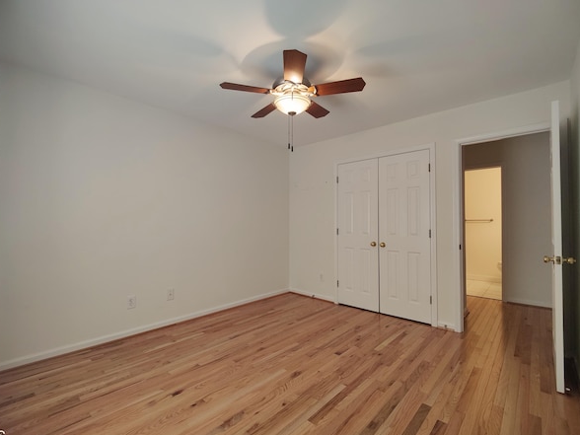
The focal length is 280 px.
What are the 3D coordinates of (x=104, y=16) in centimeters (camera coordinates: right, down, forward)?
(-114, -123, 170)

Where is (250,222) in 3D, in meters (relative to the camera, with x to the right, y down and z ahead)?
(-0.59, 0.08, 4.07)

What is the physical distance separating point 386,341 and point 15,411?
2881 millimetres

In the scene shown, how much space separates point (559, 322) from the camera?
191 cm

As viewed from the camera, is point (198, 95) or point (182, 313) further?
point (182, 313)

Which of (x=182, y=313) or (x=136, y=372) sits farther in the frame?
(x=182, y=313)

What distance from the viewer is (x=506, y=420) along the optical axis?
5.50 feet

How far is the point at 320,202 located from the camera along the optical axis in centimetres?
433

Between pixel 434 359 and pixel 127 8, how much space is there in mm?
3391

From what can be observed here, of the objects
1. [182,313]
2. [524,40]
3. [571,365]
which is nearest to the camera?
[524,40]

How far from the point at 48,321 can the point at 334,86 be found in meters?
3.06

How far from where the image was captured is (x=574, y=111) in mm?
2288

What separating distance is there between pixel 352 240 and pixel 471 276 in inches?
127

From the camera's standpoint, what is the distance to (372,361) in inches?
92.6

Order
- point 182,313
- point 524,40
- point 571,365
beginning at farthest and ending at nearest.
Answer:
point 182,313 → point 571,365 → point 524,40

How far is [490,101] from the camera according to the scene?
2.86m

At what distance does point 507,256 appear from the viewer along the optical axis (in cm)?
411

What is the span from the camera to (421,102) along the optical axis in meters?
2.89

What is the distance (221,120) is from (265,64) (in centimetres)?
142

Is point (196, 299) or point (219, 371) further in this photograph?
point (196, 299)

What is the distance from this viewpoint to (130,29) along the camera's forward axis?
181 centimetres

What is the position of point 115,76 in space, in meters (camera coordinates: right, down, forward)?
(-1.51, -1.22, 2.40)

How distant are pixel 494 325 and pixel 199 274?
3.51 meters
